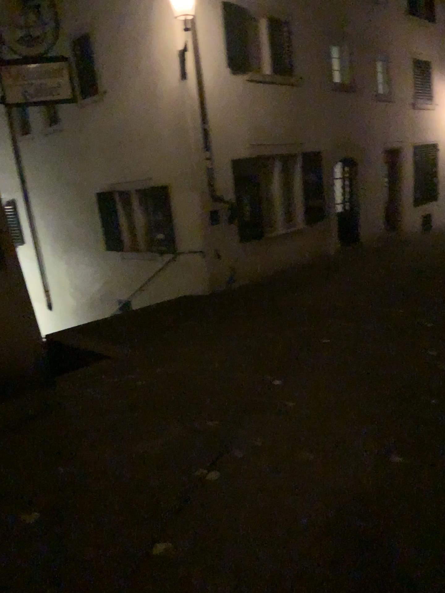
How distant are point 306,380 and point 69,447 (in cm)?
231

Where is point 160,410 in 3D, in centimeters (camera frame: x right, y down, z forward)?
(-55, 107, 439)

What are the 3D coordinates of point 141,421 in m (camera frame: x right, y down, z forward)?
(-0.68, 1.11, 4.15)

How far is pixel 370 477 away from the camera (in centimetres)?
296

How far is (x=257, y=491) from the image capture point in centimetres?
296

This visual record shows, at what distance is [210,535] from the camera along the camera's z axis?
8.46ft

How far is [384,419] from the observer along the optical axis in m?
3.77

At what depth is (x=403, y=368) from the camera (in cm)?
476

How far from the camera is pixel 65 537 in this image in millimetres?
2609

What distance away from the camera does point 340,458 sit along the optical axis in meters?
3.24

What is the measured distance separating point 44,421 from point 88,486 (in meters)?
1.30

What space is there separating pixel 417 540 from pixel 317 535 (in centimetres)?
47

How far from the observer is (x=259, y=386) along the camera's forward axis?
15.7 ft

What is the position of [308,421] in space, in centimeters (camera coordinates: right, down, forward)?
(69, 105, 390)

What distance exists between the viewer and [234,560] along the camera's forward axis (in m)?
2.36

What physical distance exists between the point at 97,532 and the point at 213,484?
766 millimetres
